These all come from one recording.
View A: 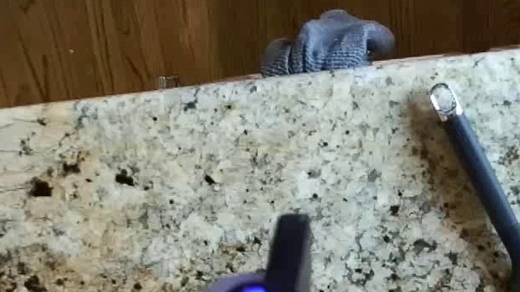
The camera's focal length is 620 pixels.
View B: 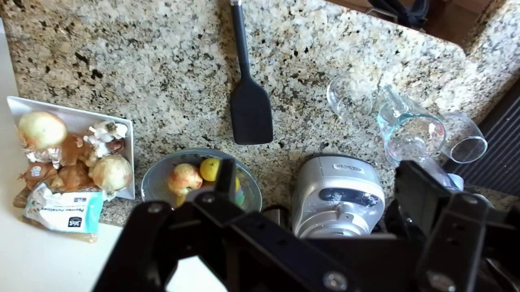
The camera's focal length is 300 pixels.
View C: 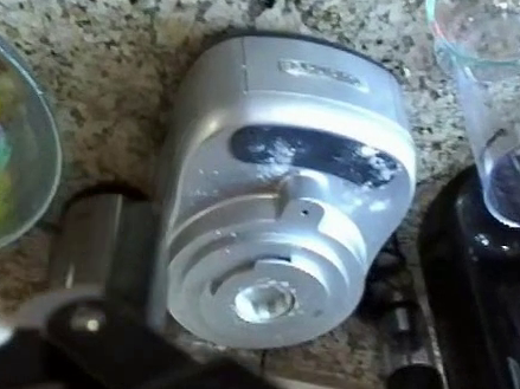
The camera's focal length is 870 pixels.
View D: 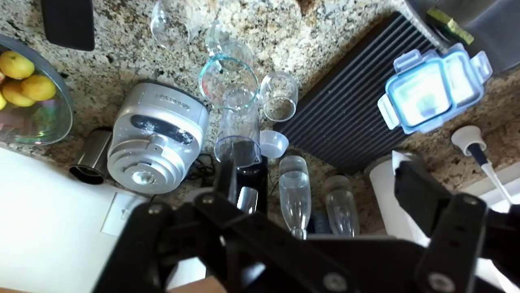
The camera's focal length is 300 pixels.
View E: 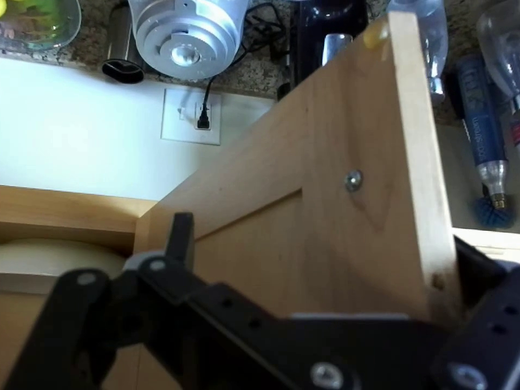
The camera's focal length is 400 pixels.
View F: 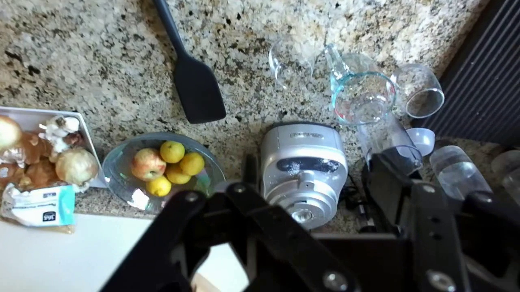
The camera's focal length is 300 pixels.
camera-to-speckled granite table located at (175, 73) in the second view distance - 65.1 cm
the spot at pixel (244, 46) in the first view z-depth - 159.1 cm
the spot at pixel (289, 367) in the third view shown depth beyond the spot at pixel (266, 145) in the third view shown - 26.8 cm
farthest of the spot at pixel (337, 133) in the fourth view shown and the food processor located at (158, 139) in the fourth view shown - The spot at pixel (337, 133) in the fourth view shown
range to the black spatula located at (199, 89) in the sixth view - 65.5 cm
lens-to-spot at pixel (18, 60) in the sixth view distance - 62.4 cm
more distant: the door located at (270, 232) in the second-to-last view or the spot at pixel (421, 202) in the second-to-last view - The door located at (270, 232) in the second-to-last view
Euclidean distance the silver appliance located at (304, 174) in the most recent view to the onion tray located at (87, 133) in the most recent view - 53.0 cm
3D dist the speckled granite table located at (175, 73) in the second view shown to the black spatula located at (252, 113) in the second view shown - 19.2 cm
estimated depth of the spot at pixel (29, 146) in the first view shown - 60.4 cm
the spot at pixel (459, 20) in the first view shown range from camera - 150.5 cm
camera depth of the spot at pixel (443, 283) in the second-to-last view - 12.4 cm
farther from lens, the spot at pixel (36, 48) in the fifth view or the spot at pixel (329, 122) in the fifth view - The spot at pixel (36, 48) in the fifth view
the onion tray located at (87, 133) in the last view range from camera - 72.2 cm
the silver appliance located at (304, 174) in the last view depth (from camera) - 66.1 cm
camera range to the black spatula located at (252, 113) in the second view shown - 68.6 cm
